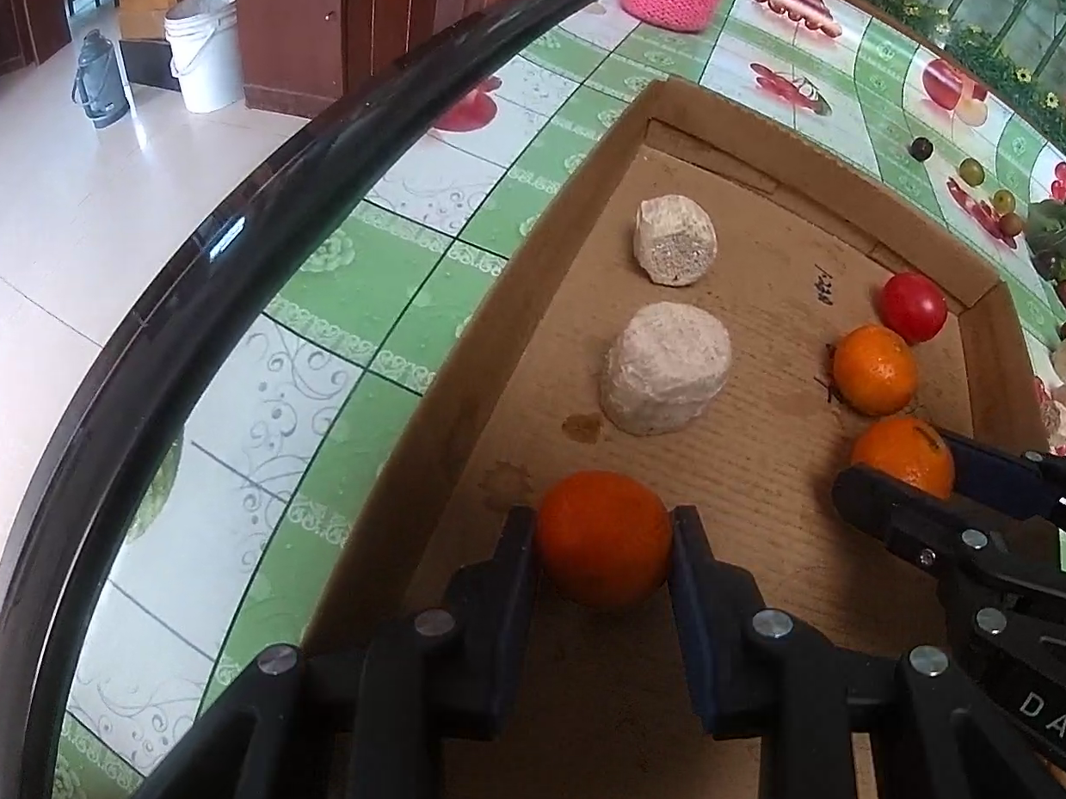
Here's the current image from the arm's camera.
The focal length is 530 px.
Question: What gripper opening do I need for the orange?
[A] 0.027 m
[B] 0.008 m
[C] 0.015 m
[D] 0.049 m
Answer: [A] 0.027 m

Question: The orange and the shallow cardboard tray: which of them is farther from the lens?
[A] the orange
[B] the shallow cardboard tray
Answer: [B] the shallow cardboard tray

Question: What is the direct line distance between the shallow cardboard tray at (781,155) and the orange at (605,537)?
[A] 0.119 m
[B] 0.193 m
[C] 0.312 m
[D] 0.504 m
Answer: [B] 0.193 m

